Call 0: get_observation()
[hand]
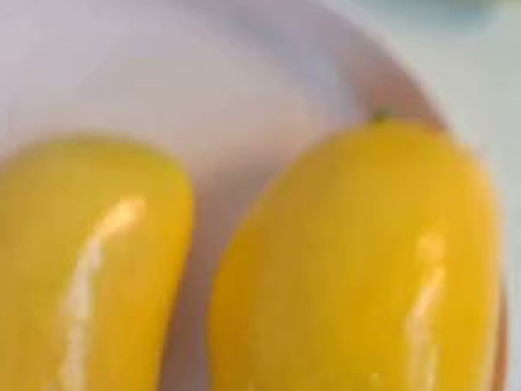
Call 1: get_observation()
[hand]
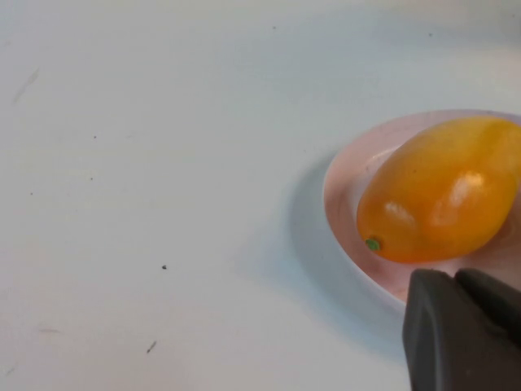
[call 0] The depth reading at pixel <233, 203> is 27.6 centimeters.
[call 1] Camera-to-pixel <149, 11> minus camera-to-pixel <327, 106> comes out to 17.1 centimeters.
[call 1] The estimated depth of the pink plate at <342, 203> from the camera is 30.8 centimeters.
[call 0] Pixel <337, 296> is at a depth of 20.5 centimeters.
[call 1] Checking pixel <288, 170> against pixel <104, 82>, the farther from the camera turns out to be pixel <104, 82>.
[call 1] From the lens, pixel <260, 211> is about 31.8 centimeters away.
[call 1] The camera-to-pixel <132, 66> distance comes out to 48.0 centimeters.
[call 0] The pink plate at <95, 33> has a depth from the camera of 27.4 centimeters.
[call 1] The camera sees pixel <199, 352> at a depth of 24.6 centimeters.
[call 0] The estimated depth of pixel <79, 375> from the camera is 23.1 centimeters.
